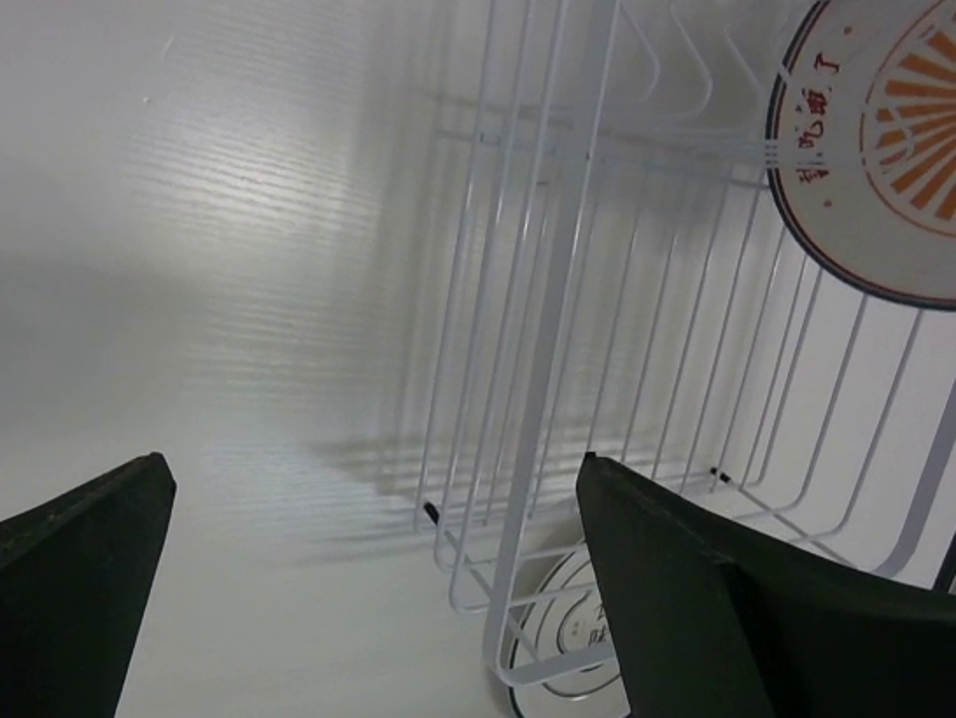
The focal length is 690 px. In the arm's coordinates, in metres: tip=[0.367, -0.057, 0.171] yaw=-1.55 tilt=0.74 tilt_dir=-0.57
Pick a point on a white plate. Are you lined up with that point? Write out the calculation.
White plate: pixel (576, 706)
Spot straight below the gripper: (208, 334)
Gap right in the image ≈ 0.237 m
Gap up in the image ≈ -0.295 m
Image right, in the arm's axes = (cos(yaw), sin(yaw)) = (cos(-1.55), sin(-1.55)) = (0.021, -1.000)
Image up, in the arm's axes = (-sin(yaw), cos(yaw)) = (1.000, 0.021)
Move = gap right · image right + gap up · image up = 0.237 · (0.021, -1.000) + (-0.295) · (1.000, 0.021) = (-0.290, -0.243) m
Goal = tip + move = (0.367, -0.057) + (-0.290, -0.243) = (0.077, -0.300) m
Distance to move = √((-0.290)² + (-0.243)²) = 0.378 m
Lined up (within 0.02 m)? 0.378 ≥ 0.02, so no
